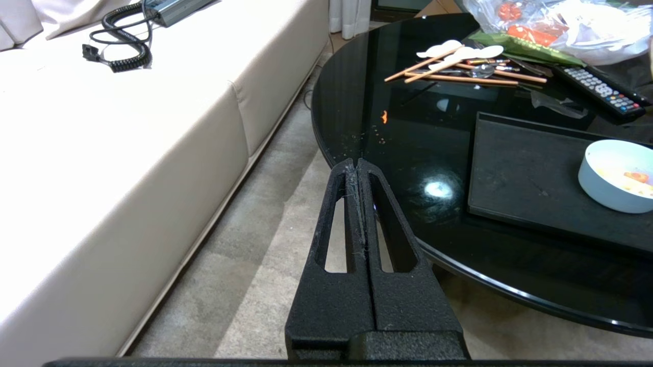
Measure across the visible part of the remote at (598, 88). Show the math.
Physical size ~ 18.7 cm
Edges: (559, 66), (643, 114)
Size in the image = sqrt((643 - 559)**2 + (114 - 66)**2) = 97 px
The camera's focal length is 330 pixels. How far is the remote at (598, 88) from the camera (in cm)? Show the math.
Depth = focal length * physical size / size in the image = 330 * 18.7 / 97 = 63.6 cm
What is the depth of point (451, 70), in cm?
78.0
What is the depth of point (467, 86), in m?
0.728
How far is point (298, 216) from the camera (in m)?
1.078
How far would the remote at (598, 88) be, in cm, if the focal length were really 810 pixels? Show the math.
Depth = focal length * physical size / size in the image = 810 * 18.7 / 97 = 156.2 cm
